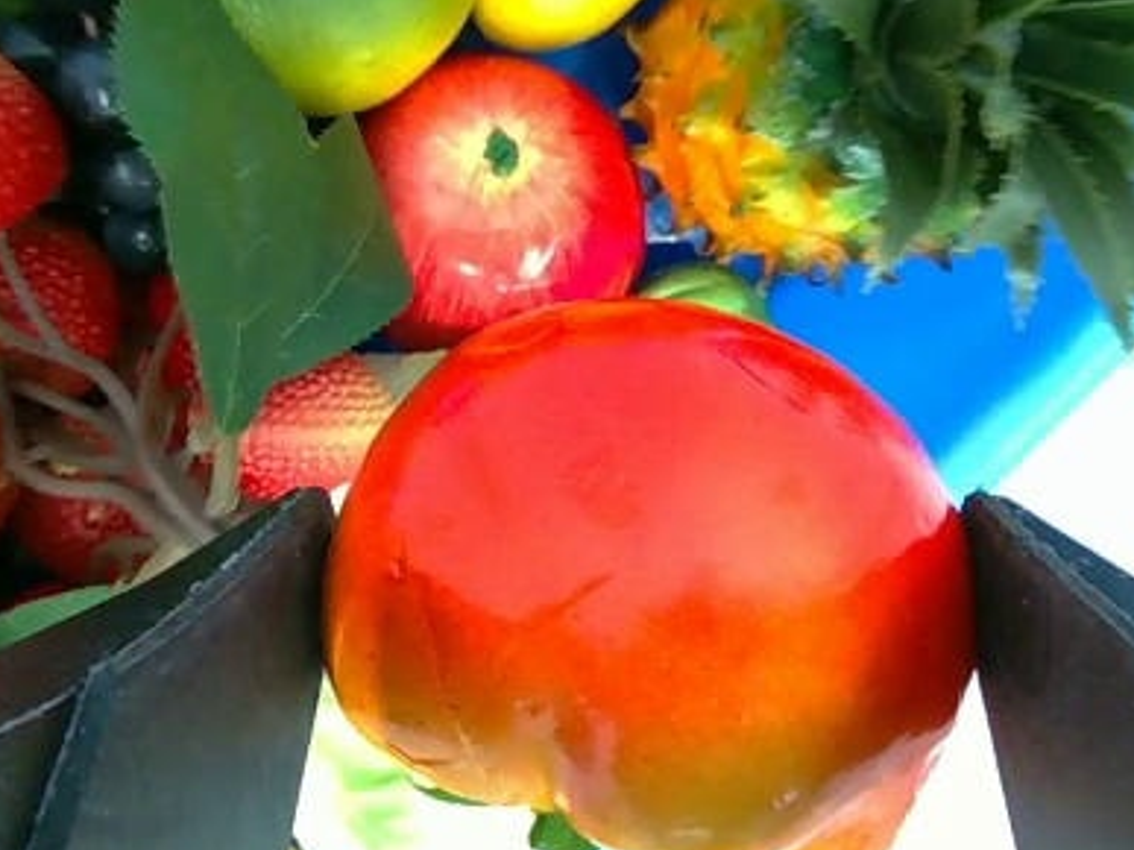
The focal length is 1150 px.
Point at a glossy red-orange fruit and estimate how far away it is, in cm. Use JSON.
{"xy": [649, 581], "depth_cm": 10.7}
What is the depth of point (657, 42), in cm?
28.7
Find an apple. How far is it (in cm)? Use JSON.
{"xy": [499, 191], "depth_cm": 26.3}
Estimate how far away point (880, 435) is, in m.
0.124
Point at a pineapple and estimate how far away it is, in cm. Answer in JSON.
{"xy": [962, 48], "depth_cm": 19.8}
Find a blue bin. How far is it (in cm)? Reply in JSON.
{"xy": [1012, 364], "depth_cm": 25.2}
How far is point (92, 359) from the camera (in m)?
0.210
